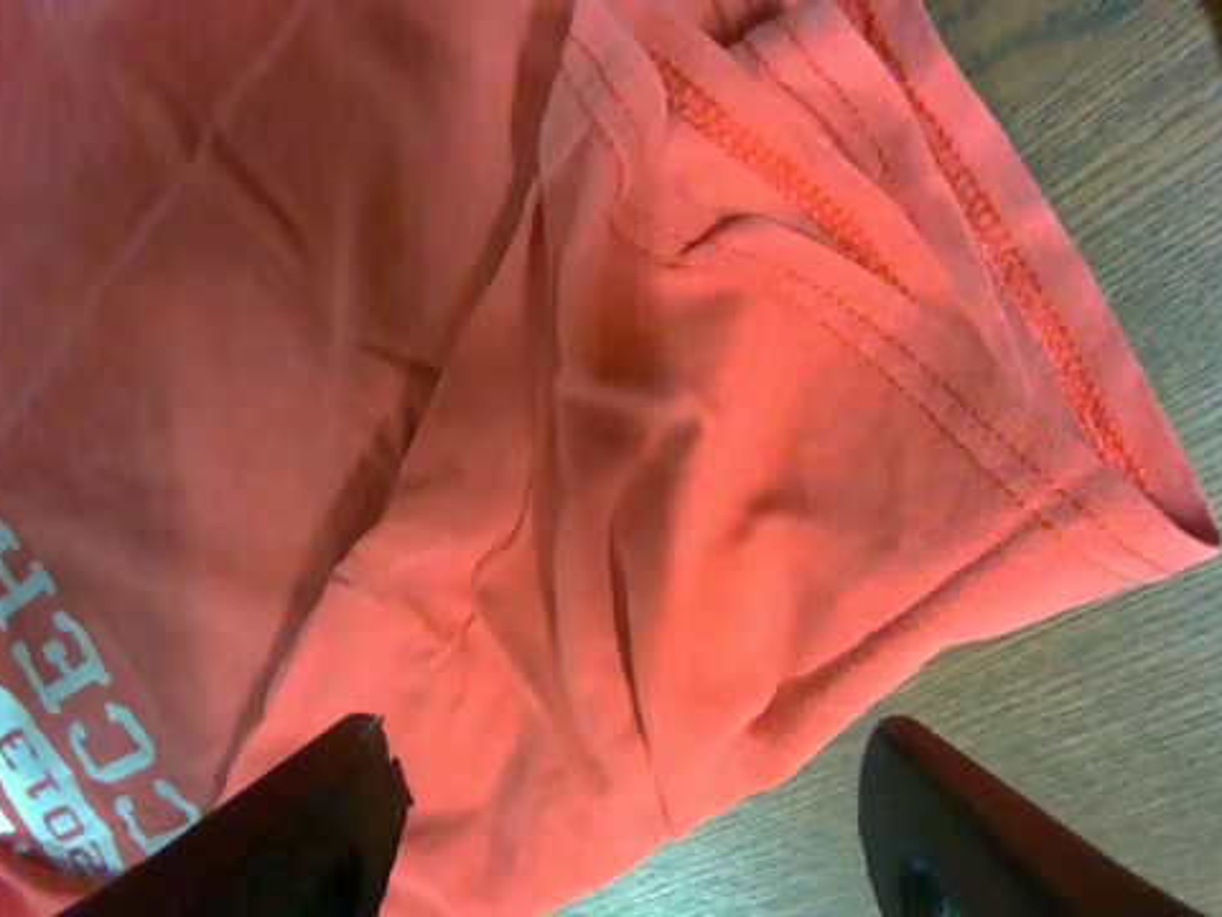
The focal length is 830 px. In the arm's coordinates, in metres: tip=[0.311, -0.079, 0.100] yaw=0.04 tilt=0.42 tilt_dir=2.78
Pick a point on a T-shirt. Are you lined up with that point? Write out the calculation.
T-shirt: at (484, 370)
Going straight down, the gripper lands at: (787, 523)
Offset right in the picture ≈ -0.078 m
Offset up in the picture ≈ 0.025 m
Picture right, in the arm's axes = (cos(yaw), sin(yaw)) = (cos(0.04), sin(0.04)) = (0.999, 0.040)
Picture up, in the arm's axes = (-sin(yaw), cos(yaw)) = (-0.040, 0.999)
Move = offset right × picture right + offset up × picture up = -0.078 × (0.999, 0.040) + 0.025 × (-0.040, 0.999) = (-0.079, 0.022) m
Target = tip + move = (0.311, -0.079) + (-0.079, 0.022) = (0.232, -0.057) m
Length of the move = √((-0.079)² + 0.022²) = 0.082 m
Lined up (within 0.02 m)? 0.082 ≥ 0.02, so no
